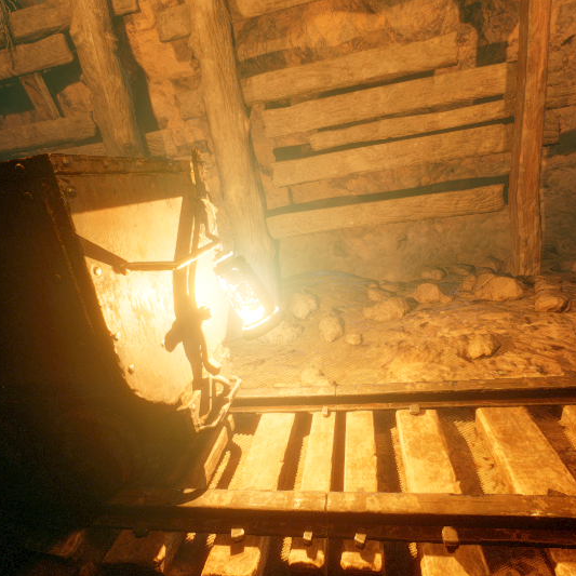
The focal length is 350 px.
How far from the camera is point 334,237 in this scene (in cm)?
447

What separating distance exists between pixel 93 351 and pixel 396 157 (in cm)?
311

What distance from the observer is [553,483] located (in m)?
1.33

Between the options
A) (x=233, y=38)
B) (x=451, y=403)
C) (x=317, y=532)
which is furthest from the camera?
(x=233, y=38)

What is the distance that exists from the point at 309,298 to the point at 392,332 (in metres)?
0.92

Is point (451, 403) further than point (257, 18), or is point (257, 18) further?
point (257, 18)

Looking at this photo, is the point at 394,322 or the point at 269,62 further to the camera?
the point at 269,62

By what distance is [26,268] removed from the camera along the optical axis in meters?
1.07

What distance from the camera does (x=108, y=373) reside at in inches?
45.7

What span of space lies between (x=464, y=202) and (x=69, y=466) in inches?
141

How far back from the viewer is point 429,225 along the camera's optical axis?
13.6 ft

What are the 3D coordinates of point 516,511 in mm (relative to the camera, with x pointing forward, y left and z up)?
(1170, -790, -772)

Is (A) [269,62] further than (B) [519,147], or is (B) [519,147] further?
(A) [269,62]

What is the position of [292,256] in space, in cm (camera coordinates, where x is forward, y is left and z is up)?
(444, -7, 40)

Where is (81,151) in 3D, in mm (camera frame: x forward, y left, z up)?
(3859, 2243, 1487)

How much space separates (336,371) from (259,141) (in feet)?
9.16

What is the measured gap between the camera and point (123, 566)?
136 centimetres

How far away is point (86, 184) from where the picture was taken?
3.47ft

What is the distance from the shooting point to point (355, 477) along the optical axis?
1529mm

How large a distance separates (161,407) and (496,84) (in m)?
3.61

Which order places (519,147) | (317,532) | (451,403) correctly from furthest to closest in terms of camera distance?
(519,147) > (451,403) > (317,532)

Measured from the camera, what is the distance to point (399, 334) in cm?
286

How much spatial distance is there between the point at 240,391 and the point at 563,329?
2.28 meters
